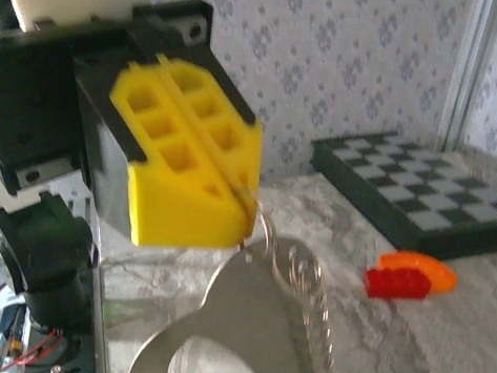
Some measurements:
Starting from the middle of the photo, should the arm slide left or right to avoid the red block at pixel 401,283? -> Left.
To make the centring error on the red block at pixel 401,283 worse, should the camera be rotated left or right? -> Left.
